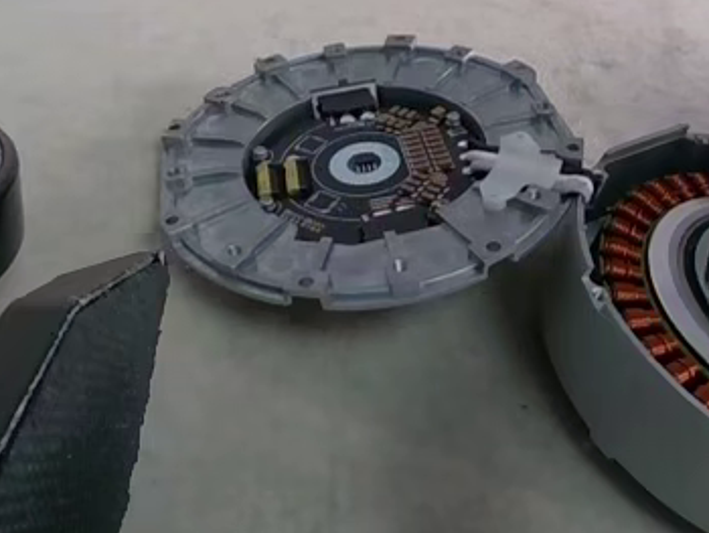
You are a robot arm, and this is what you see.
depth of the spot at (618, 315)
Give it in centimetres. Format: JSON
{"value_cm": 12.1}
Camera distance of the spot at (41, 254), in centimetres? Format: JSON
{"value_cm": 14.5}
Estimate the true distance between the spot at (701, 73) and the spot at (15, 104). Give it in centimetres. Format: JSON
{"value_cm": 18.3}
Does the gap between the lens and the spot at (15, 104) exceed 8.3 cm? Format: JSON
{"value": true}
